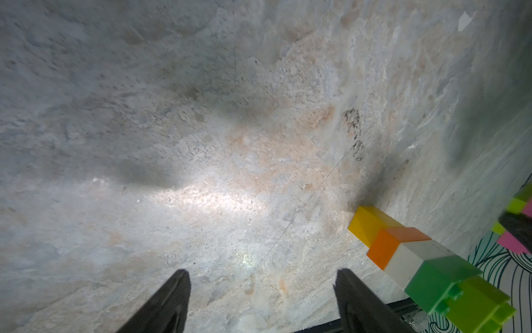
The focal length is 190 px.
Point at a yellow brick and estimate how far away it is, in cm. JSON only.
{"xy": [370, 220], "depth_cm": 20.5}
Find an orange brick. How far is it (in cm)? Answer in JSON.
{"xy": [390, 236], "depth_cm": 17.4}
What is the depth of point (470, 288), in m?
0.135
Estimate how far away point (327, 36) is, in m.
0.129
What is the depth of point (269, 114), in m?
0.134
